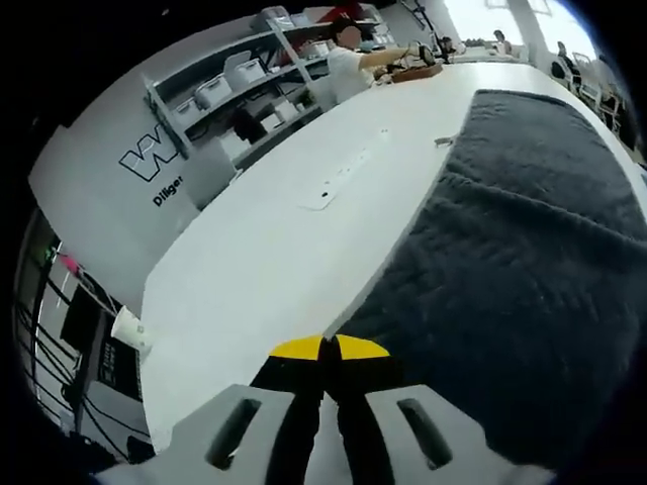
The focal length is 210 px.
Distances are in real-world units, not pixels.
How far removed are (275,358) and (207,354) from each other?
0.194 m

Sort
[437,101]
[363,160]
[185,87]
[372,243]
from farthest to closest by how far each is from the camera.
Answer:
1. [185,87]
2. [437,101]
3. [363,160]
4. [372,243]

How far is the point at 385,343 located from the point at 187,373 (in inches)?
9.71

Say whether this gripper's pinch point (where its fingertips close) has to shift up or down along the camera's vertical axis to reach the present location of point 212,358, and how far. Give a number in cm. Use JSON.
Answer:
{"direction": "down", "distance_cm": 8.4}

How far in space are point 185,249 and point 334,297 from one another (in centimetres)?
51.9

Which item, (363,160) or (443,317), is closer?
(443,317)

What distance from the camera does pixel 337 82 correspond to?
118.7cm

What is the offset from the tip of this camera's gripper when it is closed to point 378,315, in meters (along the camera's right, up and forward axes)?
(0.042, -0.006, 0.029)

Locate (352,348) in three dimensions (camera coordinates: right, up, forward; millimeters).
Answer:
(11, -47, 86)

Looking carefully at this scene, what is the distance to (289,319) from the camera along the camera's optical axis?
0.191 m

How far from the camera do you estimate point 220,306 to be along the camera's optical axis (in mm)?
252

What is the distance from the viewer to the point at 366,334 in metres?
0.146

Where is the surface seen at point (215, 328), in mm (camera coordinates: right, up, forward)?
(-140, -110, 227)

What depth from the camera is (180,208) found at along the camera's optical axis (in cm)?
197.2

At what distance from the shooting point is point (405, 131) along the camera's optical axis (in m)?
0.367

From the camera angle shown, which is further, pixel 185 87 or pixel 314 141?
pixel 185 87

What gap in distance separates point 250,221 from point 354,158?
9.07 inches

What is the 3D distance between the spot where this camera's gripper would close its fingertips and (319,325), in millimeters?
53

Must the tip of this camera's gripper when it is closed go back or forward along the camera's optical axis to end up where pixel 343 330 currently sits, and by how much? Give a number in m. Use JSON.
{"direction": "forward", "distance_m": 0.034}

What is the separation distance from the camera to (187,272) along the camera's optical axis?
15.30 inches

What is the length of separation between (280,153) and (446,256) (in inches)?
27.09

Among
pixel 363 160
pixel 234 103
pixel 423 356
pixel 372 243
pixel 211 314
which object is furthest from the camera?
pixel 234 103

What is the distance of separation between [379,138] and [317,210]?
224mm

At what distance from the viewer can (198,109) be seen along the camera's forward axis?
1.470 m

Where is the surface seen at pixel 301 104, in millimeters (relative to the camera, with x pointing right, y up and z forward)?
(-314, 1679, 2225)

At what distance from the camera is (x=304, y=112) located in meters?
2.114

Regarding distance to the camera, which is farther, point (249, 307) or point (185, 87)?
point (185, 87)
